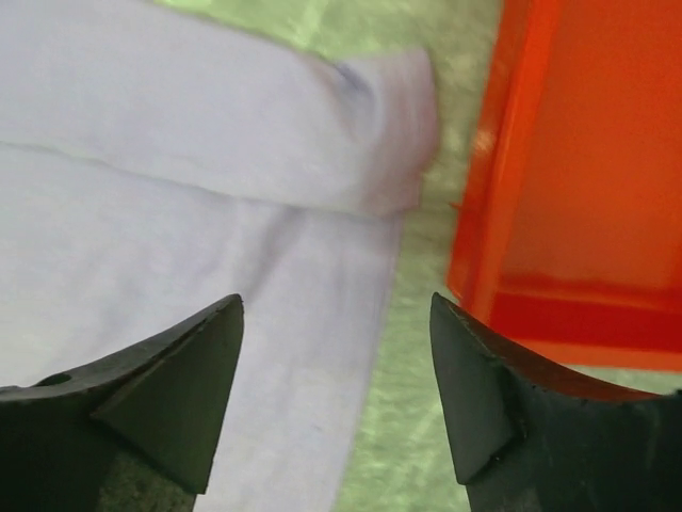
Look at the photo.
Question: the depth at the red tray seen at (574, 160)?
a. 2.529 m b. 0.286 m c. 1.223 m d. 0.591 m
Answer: b

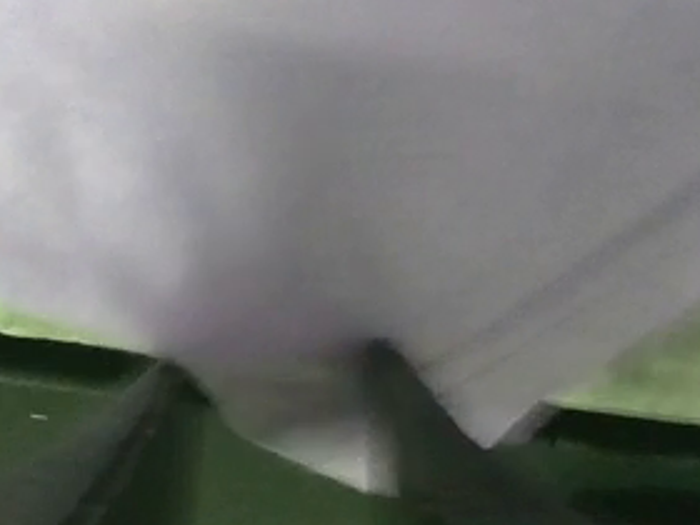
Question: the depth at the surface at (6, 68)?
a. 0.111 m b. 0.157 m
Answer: a

